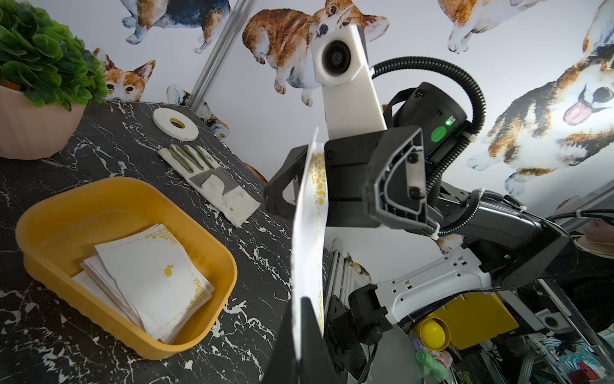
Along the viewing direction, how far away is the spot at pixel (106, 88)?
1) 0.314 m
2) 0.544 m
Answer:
1
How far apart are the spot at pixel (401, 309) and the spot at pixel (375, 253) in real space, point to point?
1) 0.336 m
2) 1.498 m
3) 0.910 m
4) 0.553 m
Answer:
1
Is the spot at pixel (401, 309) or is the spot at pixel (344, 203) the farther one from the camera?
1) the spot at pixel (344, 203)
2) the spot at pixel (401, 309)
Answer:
2
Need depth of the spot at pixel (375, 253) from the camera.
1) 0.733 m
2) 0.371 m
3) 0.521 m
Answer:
1
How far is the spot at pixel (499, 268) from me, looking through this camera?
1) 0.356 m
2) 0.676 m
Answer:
1
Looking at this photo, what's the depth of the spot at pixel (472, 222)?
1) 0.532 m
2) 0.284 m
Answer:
2
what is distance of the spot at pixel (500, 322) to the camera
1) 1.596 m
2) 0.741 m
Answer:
2
